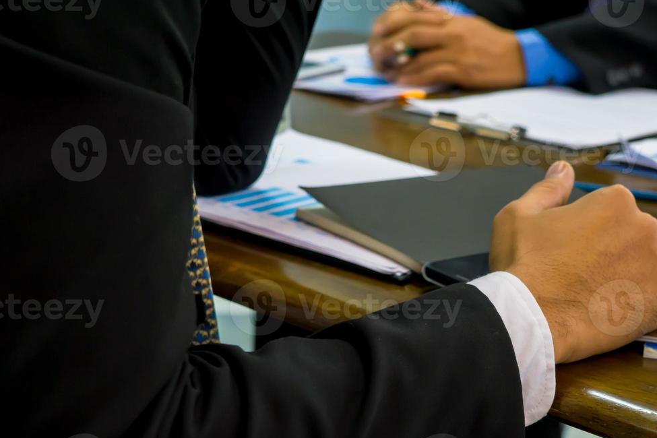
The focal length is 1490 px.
(1) I'm wondering how far the black folder located at [426, 215] is from the surface at [238, 418].
Solution: 28.0 centimeters
(2) For this image, determine the depth of the pen located at [656, 196].
Solution: 117.6 centimeters
(3) For this image, determine the depth of the blue and gold tie.
Solution: 97.2 centimeters
